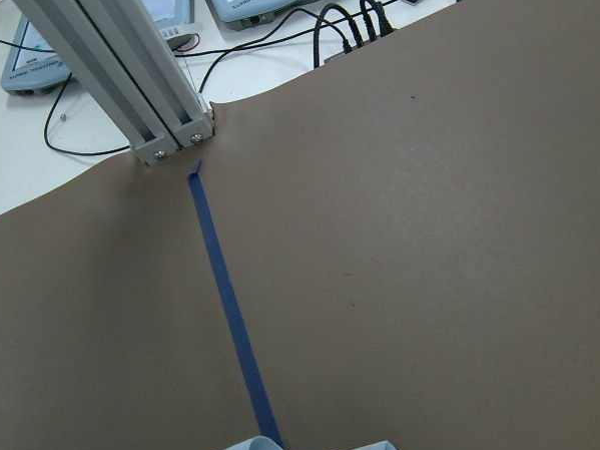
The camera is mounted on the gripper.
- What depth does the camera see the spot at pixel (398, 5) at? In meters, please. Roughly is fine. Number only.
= 0.59
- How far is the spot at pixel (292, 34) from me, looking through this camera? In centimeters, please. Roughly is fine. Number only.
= 61
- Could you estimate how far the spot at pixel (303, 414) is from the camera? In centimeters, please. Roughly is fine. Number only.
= 26
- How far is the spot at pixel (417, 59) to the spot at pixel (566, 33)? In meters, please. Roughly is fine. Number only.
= 0.11
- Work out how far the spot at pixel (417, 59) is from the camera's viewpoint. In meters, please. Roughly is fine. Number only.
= 0.38
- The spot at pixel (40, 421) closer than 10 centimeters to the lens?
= Nope
